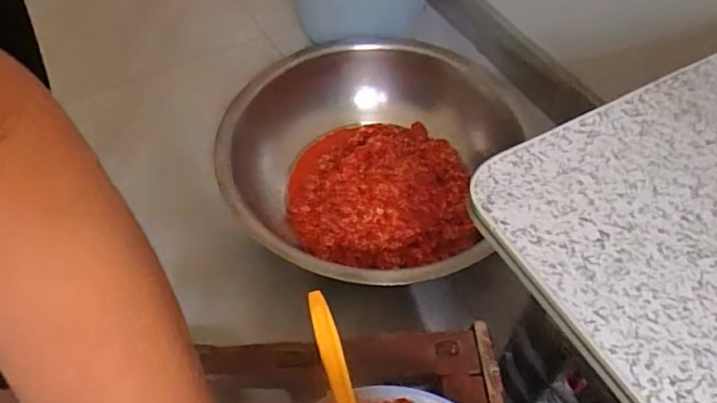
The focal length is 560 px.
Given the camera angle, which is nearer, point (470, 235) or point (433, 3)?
point (470, 235)

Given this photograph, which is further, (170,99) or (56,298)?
(170,99)

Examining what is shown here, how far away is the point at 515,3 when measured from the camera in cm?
93.4

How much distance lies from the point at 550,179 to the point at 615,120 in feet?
0.272

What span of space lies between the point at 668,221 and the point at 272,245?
0.382 metres

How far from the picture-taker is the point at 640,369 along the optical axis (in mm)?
315

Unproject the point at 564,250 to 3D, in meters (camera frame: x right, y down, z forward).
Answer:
(0.130, 0.031, 0.360)

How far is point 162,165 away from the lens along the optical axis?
31.58 inches

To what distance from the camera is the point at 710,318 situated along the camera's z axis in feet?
1.099

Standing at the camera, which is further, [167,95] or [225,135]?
[167,95]

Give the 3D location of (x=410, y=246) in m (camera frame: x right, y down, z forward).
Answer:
(0.063, 0.054, 0.677)

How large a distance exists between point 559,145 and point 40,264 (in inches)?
13.52

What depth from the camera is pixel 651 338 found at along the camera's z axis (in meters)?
0.326

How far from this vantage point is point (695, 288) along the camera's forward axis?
1.138 feet

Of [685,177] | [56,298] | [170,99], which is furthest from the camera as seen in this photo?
[170,99]

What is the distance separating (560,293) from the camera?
1.124 feet

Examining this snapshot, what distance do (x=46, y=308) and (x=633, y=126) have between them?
403mm

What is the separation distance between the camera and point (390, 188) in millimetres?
666

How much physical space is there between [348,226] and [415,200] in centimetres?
8.7

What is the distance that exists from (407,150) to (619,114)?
1.063 ft

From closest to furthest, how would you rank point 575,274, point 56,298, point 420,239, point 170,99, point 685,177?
point 56,298, point 575,274, point 685,177, point 420,239, point 170,99

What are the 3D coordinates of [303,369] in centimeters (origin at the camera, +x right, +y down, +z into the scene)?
(-4.3, 13.3, 44.3)

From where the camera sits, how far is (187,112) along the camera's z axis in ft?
2.876
